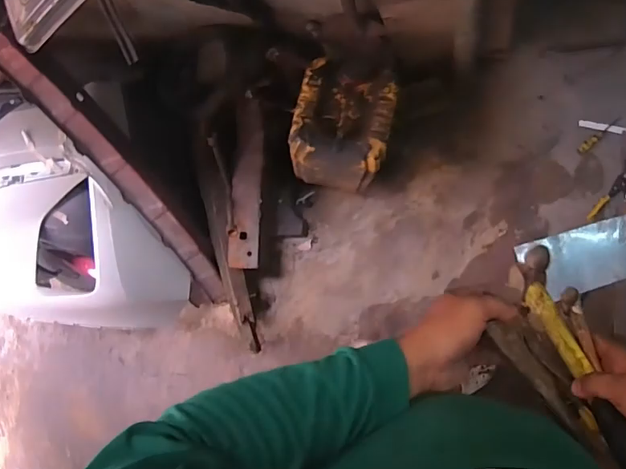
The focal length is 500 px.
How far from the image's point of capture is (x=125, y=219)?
121.7 cm

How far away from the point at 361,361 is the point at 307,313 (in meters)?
1.09

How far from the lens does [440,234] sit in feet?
4.63

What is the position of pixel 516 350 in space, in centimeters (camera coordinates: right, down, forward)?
(19.8, 11.7, 45.0)

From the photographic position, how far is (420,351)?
0.43m

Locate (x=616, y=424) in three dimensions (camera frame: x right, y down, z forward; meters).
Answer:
(0.286, 0.190, 0.387)

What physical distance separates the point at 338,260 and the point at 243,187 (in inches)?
14.57

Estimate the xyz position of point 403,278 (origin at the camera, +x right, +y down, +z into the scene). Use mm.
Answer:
(265, 128, 1429)

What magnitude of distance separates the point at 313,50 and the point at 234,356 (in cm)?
96.4

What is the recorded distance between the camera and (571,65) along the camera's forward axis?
1.36 meters

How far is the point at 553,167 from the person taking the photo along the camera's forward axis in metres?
1.35

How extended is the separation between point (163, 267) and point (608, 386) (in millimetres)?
1153

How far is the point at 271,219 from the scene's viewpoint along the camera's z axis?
1.49 m

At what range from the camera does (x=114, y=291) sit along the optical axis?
1.22 m

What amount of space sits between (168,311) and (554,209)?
46.94 inches

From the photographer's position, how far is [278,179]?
4.784 ft

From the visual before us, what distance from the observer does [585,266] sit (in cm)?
130.5
